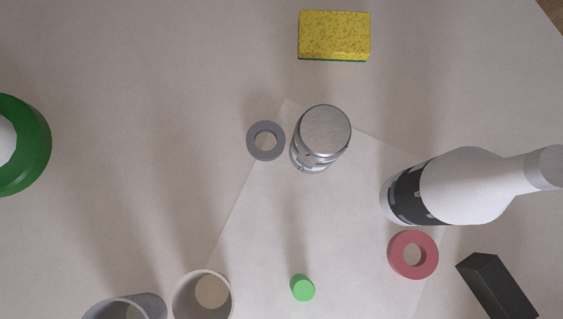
camera depth of the box located at (495,287): 49.2 centimetres
camera range to the cylinder located at (302,288): 48.1 centimetres
point (354,39) or the bottle located at (467,185) in front: the bottle located at (467,185)
lens-to-point (386,209) distance: 54.0 centimetres
point (339,208) depth value: 55.7 centimetres
viewer distance to point (203,125): 57.1 centimetres
range the bottle located at (467,185) to the cylinder located at (302,288): 23.5 centimetres
viewer distance to point (392,149): 57.5 centimetres
